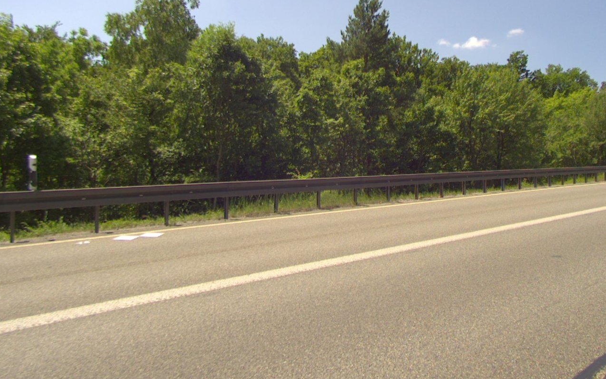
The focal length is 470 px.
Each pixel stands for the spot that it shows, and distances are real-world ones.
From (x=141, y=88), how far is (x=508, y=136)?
915 inches

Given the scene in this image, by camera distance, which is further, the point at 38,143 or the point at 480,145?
the point at 480,145

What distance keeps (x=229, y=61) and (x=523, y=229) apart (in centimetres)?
1344

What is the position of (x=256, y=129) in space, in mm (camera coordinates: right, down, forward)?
(-2054, -2544, 20787)

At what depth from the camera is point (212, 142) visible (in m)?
19.7

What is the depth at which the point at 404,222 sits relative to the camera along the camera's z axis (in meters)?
9.53

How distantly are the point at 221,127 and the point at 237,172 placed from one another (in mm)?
2786

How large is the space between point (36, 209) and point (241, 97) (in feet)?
35.9

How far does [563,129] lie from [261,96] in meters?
32.8

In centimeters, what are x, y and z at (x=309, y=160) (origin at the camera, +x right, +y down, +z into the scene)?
(30, -130, 2154)

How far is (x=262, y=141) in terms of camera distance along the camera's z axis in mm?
19970

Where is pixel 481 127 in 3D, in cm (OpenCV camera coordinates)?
(1031, -340, 2648)

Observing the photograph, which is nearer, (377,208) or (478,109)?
(377,208)

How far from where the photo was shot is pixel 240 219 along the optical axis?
10556mm

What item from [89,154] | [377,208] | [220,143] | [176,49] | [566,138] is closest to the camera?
[377,208]

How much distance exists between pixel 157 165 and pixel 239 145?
160 inches

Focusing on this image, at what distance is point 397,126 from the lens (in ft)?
96.9

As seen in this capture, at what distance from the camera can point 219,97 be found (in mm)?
17178

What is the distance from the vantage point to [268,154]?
22.7m

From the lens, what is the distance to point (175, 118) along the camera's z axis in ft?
73.1

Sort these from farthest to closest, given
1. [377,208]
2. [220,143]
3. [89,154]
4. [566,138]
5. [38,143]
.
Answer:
[566,138] > [89,154] > [220,143] > [38,143] > [377,208]

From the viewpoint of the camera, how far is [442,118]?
2666 centimetres

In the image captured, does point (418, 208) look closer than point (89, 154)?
Yes
